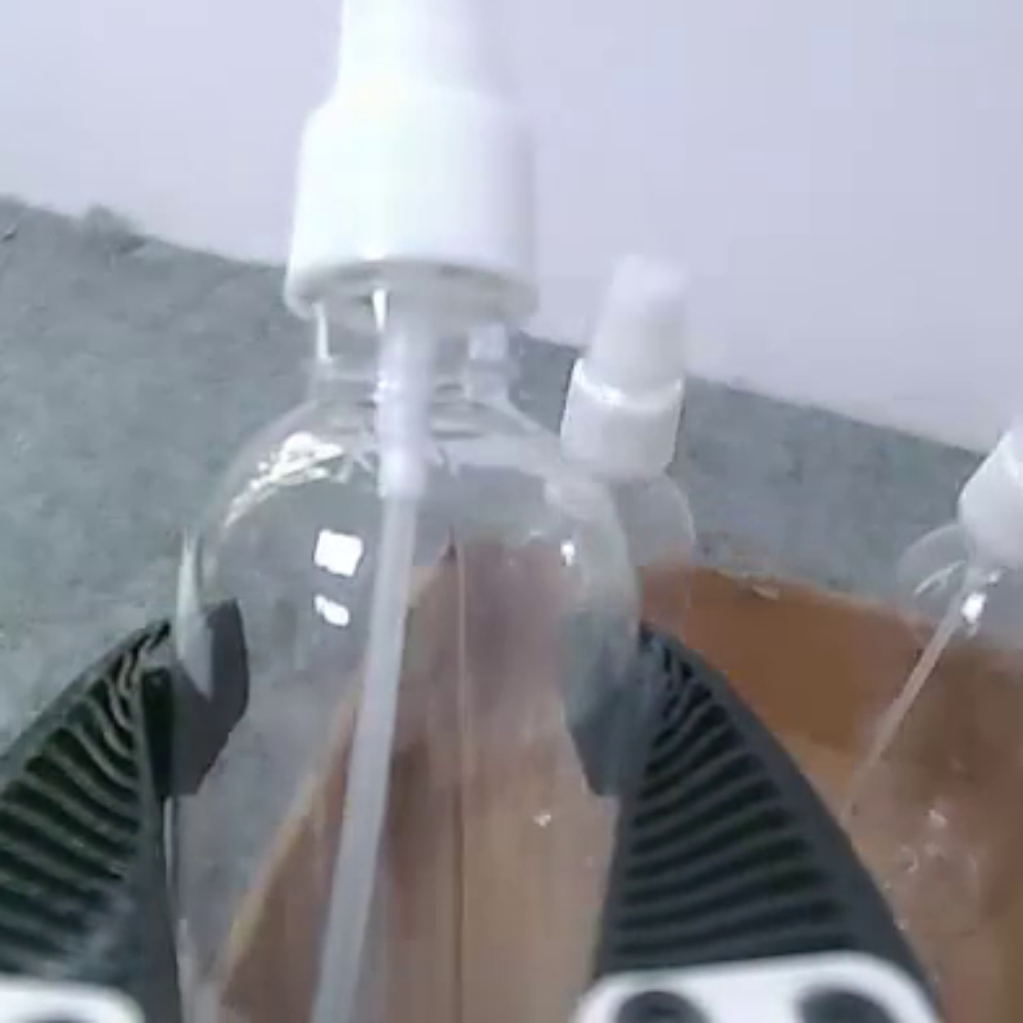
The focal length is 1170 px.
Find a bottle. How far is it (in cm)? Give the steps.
Pixel: (624, 406)
Edges: (563, 416), (677, 411)
Apparent size = √((677 − 563)² + (416 − 411)²) = 114 px
Actual size ≈ 2.2 cm
Distance = focal length × actual size / apparent size = 1170 × 2.2 / 114 = 22.6 cm
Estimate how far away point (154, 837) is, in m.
0.087
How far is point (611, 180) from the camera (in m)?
0.435
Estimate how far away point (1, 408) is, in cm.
42.9
